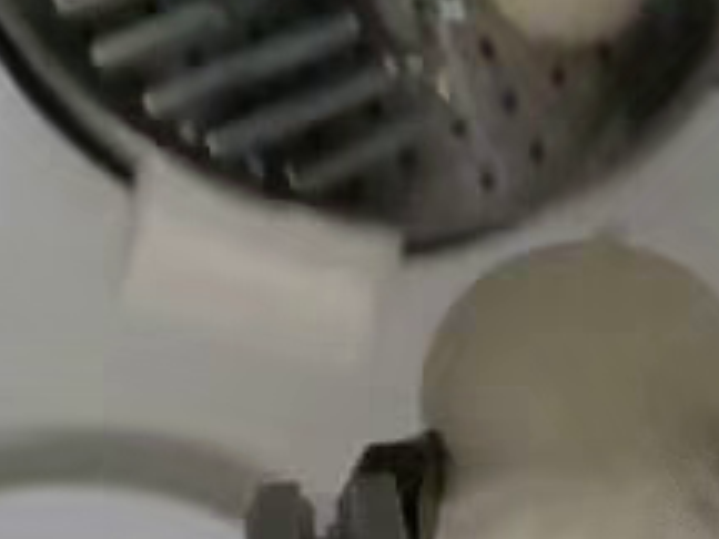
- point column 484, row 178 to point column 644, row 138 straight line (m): 0.073
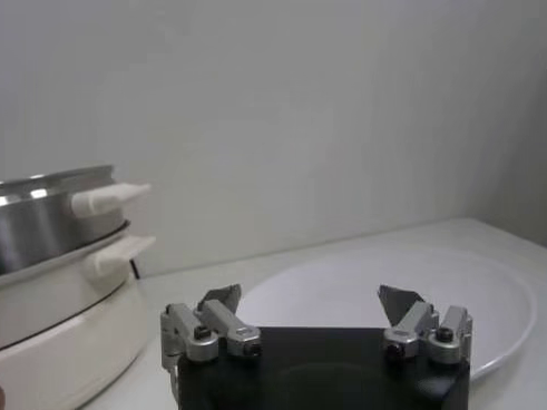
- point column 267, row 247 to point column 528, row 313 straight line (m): 0.496
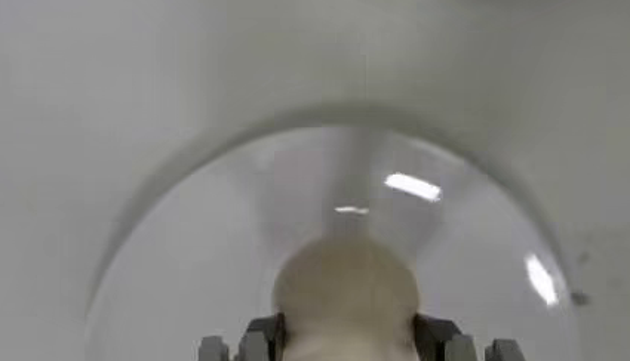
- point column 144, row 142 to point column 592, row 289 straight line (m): 0.321
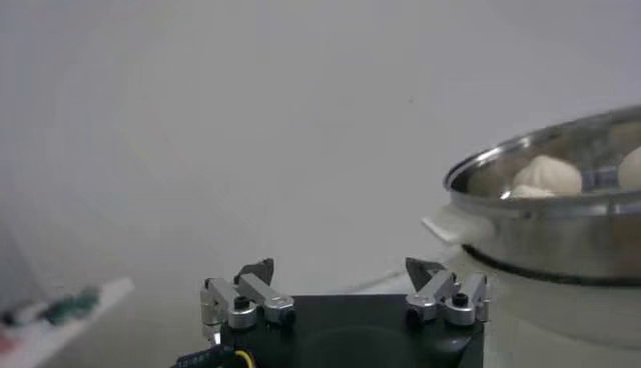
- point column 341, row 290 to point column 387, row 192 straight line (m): 0.221
